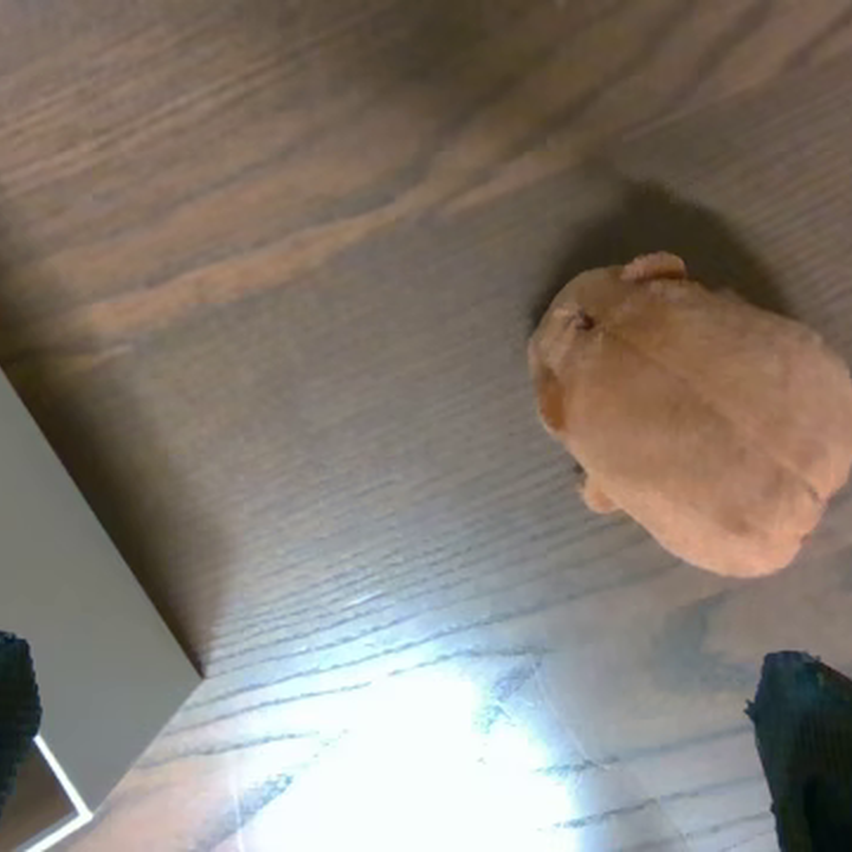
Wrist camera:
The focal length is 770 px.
Which way must you shift to be aligned with the brown plush toy: left or right? Right
Along the approach axis only, how far from the fingertips to the brown plush toy? Approximately 13.7 cm
